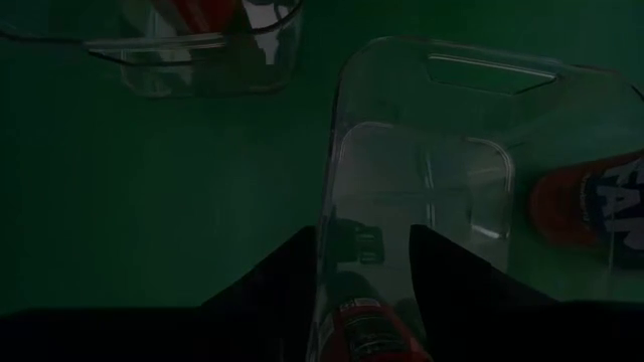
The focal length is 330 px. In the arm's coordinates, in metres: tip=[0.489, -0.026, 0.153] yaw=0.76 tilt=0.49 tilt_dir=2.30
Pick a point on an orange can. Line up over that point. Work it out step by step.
Orange can: at (594, 201)
Going straight down, the gripper lands at: (334, 232)
Error right in the picture ≈ 0.165 m
Error up in the picture ≈ 0.020 m
Picture right, in the arm's axes = (cos(yaw), sin(yaw)) = (cos(0.76), sin(0.76)) = (0.725, 0.689)
Picture up, in the arm's axes = (-sin(yaw), cos(yaw)) = (-0.689, 0.725)
Move = error right × picture right + error up × picture up = 0.165 × (0.725, 0.689) + 0.020 × (-0.689, 0.725) = (0.106, 0.128) m
New position = tip + move = (0.489, -0.026) + (0.106, 0.128) = (0.595, 0.102) m
Length of the move = √(0.106² + 0.128²) = 0.166 m
Already lined up (within 0.02 m)? 0.166 ≥ 0.02, so no
